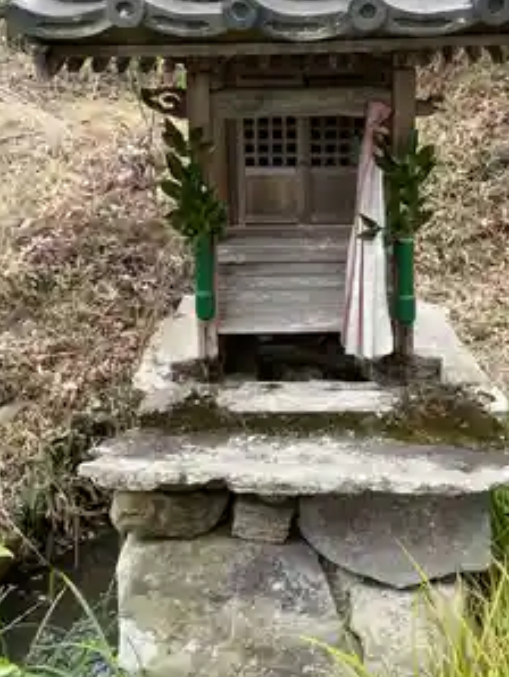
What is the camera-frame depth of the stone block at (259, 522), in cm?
363.7
